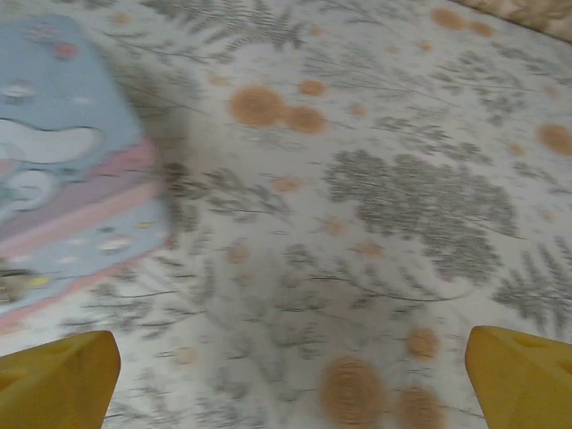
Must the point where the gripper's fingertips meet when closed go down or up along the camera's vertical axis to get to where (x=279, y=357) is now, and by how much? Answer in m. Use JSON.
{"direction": "down", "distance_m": 0.047}

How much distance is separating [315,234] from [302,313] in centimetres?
5.4

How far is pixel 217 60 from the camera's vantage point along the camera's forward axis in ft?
1.004

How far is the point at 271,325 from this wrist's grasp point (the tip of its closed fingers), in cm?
11.9

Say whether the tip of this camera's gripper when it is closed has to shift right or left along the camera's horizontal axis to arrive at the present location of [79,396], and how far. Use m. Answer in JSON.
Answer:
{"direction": "left", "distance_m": 0.049}

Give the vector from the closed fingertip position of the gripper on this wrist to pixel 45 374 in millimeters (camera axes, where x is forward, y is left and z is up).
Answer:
(-25, 50, 4)

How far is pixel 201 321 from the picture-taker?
203 mm

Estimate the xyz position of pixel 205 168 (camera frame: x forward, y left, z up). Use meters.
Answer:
(0.252, 0.060, 0.033)

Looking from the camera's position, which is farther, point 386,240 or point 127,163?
point 386,240

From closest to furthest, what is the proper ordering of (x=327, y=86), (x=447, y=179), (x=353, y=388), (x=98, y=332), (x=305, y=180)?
(x=98, y=332) → (x=353, y=388) → (x=305, y=180) → (x=447, y=179) → (x=327, y=86)

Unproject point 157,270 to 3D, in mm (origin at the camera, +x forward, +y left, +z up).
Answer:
(213, 80, -34)

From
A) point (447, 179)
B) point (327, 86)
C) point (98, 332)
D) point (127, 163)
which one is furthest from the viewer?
point (327, 86)

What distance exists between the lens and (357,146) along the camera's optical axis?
28.4cm

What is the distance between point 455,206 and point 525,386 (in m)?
0.217

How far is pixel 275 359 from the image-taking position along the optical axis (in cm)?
19.9

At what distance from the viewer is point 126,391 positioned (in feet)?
0.594

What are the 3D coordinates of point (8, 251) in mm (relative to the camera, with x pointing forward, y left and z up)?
(142, 115, -15)

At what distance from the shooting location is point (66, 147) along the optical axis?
0.158 m

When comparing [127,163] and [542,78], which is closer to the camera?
[127,163]

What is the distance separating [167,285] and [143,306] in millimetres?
17

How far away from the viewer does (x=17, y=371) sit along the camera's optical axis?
71 millimetres

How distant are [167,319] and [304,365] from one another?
83mm

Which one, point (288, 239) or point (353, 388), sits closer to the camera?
point (353, 388)

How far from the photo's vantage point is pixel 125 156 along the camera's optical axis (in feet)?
0.526

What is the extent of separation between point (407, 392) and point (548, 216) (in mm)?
191

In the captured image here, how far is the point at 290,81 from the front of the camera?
1.007 ft

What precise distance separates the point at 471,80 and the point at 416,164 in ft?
0.455
